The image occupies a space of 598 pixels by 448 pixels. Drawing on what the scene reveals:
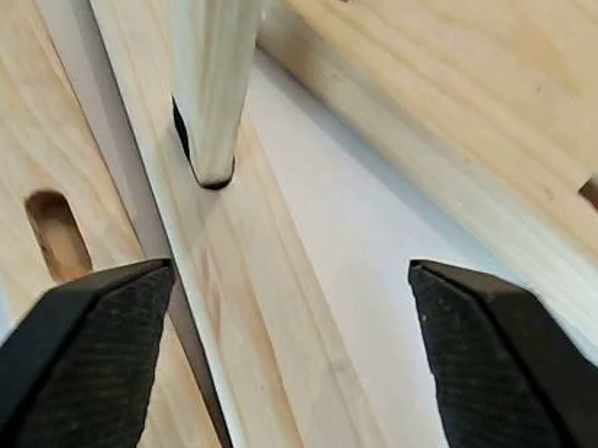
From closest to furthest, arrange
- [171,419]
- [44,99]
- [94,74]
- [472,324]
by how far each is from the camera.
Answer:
[472,324] → [171,419] → [44,99] → [94,74]

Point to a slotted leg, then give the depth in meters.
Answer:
(233, 255), 0.126 meters

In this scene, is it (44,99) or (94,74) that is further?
(94,74)

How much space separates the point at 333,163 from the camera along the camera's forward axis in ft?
0.521

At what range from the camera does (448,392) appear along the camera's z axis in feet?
0.267

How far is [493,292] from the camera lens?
0.071 m

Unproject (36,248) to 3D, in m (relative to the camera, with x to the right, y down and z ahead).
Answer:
(-0.069, 0.007, 0.113)

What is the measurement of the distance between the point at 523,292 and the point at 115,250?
9.8 centimetres

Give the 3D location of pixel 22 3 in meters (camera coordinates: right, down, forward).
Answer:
(-0.090, -0.071, 0.144)

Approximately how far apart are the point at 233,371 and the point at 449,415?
0.056 metres

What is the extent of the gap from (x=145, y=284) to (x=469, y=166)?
0.106m

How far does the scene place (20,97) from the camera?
13.0 cm

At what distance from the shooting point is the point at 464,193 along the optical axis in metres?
0.148

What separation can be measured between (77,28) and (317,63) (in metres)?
0.090

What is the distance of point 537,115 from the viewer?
15.0 cm

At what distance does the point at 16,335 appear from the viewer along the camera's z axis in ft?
0.197

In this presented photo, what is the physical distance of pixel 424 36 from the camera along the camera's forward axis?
157 mm

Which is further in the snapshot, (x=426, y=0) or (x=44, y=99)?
(x=426, y=0)
